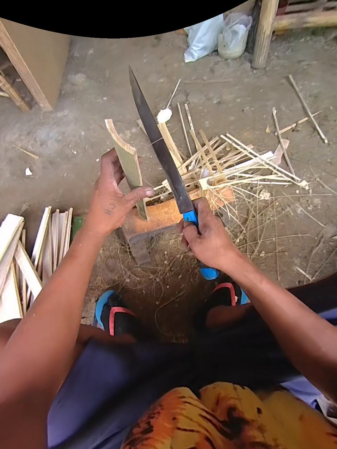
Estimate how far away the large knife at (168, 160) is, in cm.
35.1
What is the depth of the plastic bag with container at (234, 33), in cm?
111.2
